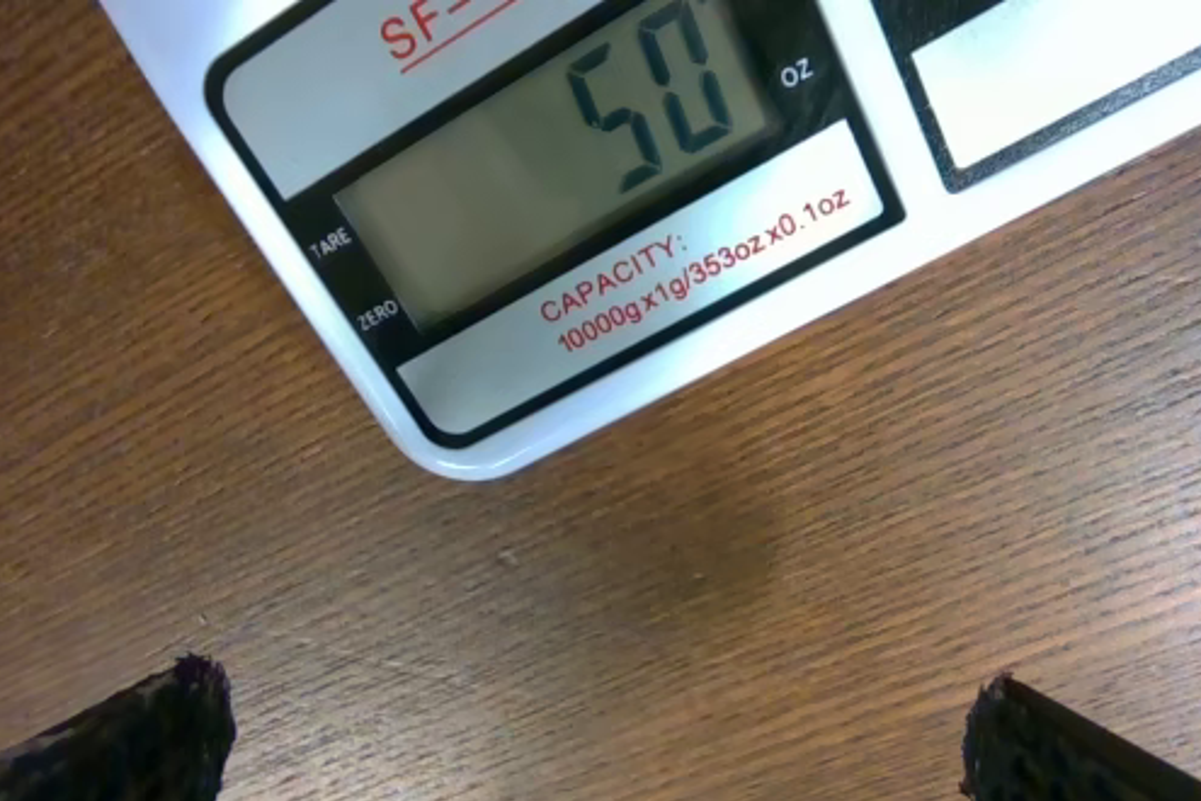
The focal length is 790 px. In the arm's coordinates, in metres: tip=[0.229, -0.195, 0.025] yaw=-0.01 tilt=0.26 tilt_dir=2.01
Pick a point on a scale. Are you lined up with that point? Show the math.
Scale: pixel (566, 192)
Where the gripper would land: (632, 601)
Offset right in the image ≈ -0.008 m
Offset up in the image ≈ 0.062 m
Image right, in the arm's axes = (cos(yaw), sin(yaw)) = (cos(-0.01), sin(-0.01)) = (1.000, -0.010)
Image up, in the arm's axes = (-sin(yaw), cos(yaw)) = (0.010, 1.000)
Move = offset right × image right + offset up × image up = -0.008 × (1.000, -0.010) + 0.062 × (0.010, 1.000) = (-0.007, 0.062) m
Target = tip + move = (0.229, -0.195) + (-0.007, 0.062) = (0.222, -0.133) m
Length of the move = √((-0.007)² + 0.062²) = 0.062 m
Lined up (within 0.02 m)? 0.062 ≥ 0.02, so no
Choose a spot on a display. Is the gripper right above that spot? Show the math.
Display: pixel (629, 112)
Where the gripper would land: (632, 601)
Offset right in the image ≈ 0.000 m
Offset up in the image ≈ 0.071 m
Image right, in the arm's axes = (cos(yaw), sin(yaw)) = (cos(-0.01), sin(-0.01)) = (1.000, -0.010)
Image up, in the arm's axes = (-sin(yaw), cos(yaw)) = (0.010, 1.000)
Move = offset right × image right + offset up × image up = 0.000 × (1.000, -0.010) + 0.071 × (0.010, 1.000) = (0.001, 0.071) m
Target = tip + move = (0.229, -0.195) + (0.001, 0.071) = (0.230, -0.124) m
Length of the move = √(0.001² + 0.071²) = 0.071 m
Lined up (within 0.02 m)? 0.071 ≥ 0.02, so no
